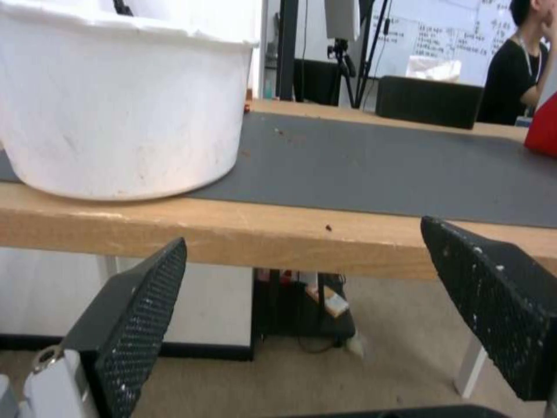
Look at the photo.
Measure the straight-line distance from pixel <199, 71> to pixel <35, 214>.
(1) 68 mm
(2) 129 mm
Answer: 2
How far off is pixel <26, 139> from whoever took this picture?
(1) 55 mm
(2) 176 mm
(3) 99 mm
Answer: 2
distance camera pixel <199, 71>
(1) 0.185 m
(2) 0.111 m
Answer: 1
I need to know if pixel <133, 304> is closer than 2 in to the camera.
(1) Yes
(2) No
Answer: 2
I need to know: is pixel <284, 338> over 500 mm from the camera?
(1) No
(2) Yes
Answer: 2
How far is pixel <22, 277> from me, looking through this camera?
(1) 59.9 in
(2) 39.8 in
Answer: 2
